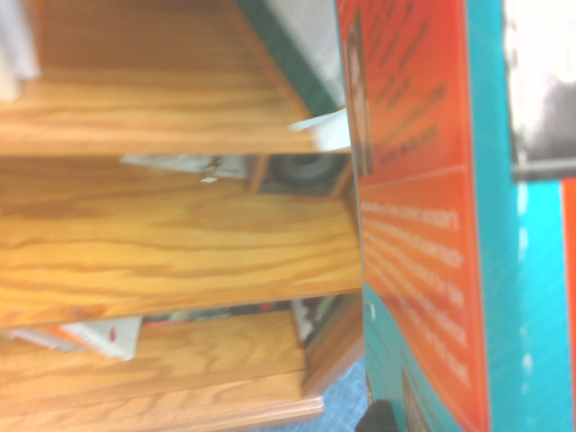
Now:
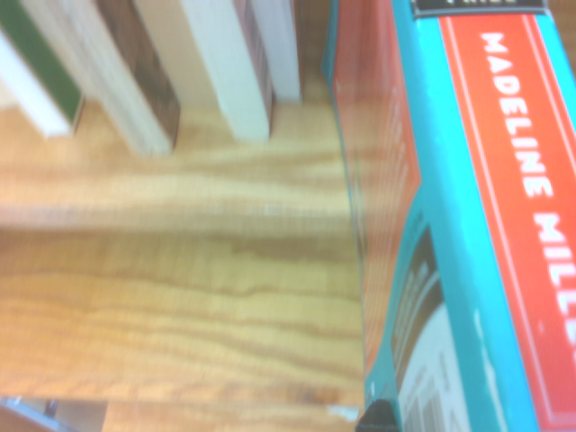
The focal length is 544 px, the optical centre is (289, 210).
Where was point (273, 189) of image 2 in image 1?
[28, 123]
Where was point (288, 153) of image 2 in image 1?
[37, 102]
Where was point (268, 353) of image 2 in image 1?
[43, 286]
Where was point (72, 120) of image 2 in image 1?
out of view
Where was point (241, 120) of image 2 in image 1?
[4, 81]
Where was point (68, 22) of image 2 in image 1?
out of view
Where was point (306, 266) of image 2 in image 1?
[73, 218]
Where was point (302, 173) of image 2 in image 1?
[47, 113]
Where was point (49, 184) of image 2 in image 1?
out of view
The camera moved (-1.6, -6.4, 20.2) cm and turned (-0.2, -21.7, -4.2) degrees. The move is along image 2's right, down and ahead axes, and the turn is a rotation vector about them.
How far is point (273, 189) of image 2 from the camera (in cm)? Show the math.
In image 1: (28, 123)
Lens distortion: small
Without the rotation = (28, 123) rotated by (0.2, 21.7, 4.2) degrees = (258, 119)
Parallax in y = 119 − 189 = -70 px
Pixels from centre = 119 − 210 = -91 px
Depth = (focal length × move down − pixels from centre × move ahead) ÷ parallax = (544 × (-6.4) − (-91) × 20.2) ÷ (-70) = (-3481.6 − (-1838.2)) ÷ (-70) = -1643.4 ÷ (-70) = 23.5 cm
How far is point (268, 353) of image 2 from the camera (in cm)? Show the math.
In image 1: (43, 286)
Lens distortion: small
Without the rotation = (43, 286) rotated by (0.2, 21.7, 4.2) degrees = (260, 268)
Parallax in y = 268 − 353 = -85 px
Pixels from centre = 268 − 210 = 58 px
Depth = (focal length × move down − pixels from centre × move ahead) ÷ parallax = (544 × (-6.4) − 58 × 20.2) ÷ (-85) = (-3481.6 − 1171.6) ÷ (-85) = -4653.2 ÷ (-85) = 54.7 cm
